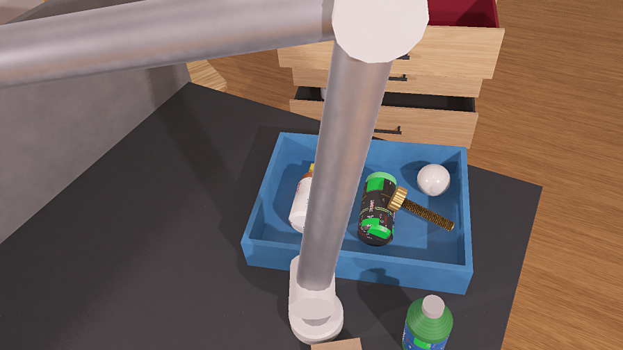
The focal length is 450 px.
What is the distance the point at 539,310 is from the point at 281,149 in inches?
40.66

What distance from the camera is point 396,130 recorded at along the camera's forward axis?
1457mm

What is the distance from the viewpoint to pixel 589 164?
5.986ft

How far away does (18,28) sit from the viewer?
364 mm

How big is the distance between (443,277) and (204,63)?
1.284 meters

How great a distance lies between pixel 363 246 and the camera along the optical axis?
0.863 metres

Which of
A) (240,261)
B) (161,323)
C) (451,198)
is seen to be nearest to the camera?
(161,323)

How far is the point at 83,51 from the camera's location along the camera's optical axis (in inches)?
14.07

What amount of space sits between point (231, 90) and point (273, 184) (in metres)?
1.518

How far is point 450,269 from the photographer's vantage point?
28.98 inches

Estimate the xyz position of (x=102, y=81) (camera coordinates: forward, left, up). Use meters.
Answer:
(1.031, 0.483, 0.216)

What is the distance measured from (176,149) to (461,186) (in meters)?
0.667

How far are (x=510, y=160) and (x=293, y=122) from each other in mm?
1150

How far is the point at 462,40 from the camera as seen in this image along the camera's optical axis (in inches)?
45.73

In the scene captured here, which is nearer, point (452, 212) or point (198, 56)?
point (198, 56)

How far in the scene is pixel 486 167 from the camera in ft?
6.081

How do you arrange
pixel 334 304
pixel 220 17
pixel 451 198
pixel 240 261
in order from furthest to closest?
pixel 451 198 > pixel 240 261 > pixel 334 304 > pixel 220 17

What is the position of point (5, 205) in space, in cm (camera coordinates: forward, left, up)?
(91.7, 62.8, -6.2)

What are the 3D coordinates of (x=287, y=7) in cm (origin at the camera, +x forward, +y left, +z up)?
(33.3, 1.8, 12.5)

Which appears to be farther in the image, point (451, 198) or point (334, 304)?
point (451, 198)

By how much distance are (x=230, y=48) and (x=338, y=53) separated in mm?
89

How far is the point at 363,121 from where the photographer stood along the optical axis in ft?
1.348

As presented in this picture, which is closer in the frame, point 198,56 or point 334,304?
point 198,56
